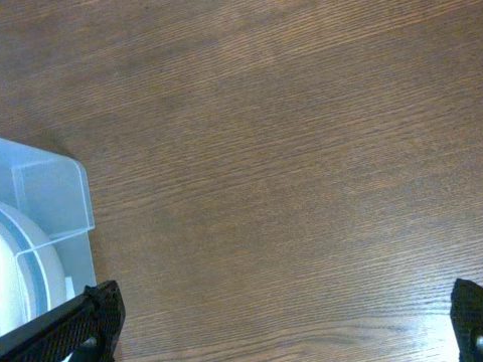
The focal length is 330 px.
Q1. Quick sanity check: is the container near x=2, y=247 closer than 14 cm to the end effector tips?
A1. no

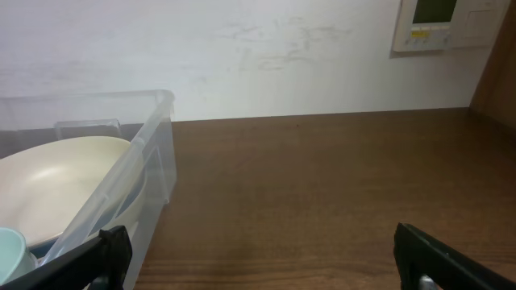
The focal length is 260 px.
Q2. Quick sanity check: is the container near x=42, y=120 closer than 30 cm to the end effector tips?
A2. no

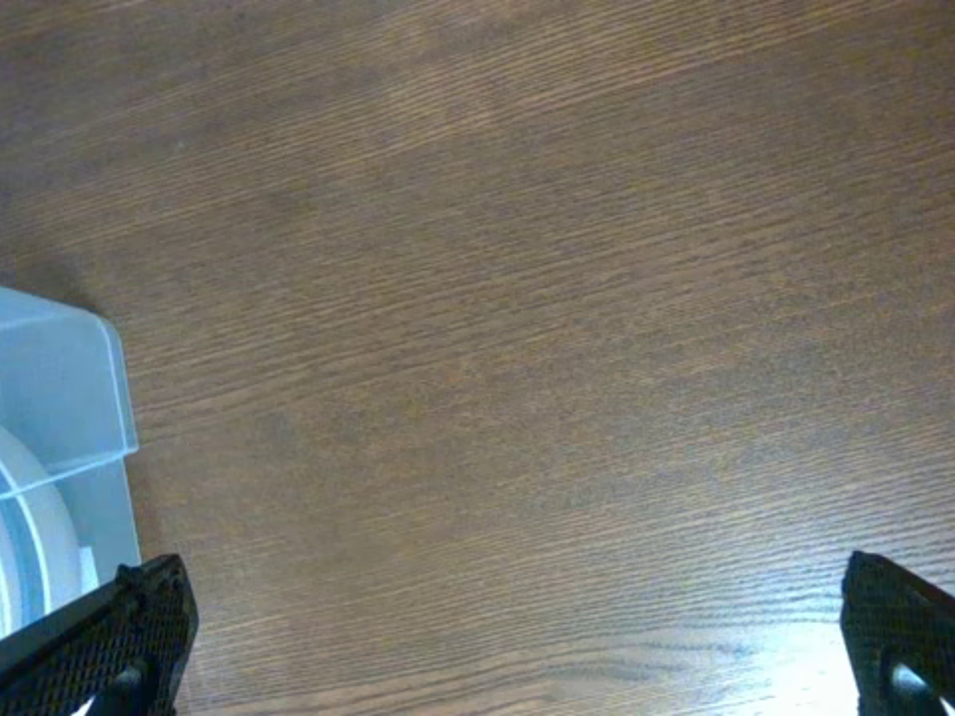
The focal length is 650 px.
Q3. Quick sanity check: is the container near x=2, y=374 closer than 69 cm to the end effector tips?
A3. yes

